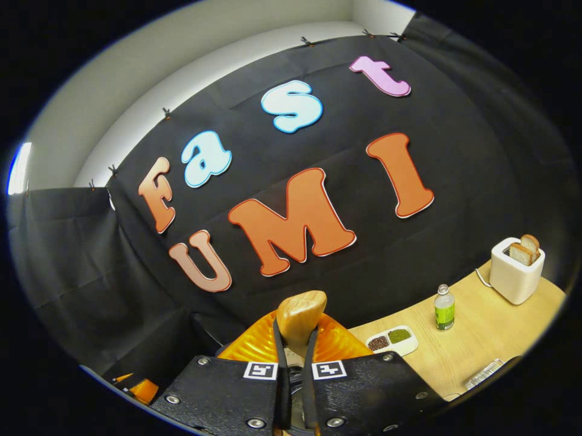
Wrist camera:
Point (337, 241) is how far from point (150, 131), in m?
1.069 m
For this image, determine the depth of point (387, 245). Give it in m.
0.602 m
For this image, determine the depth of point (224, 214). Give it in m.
0.678 m
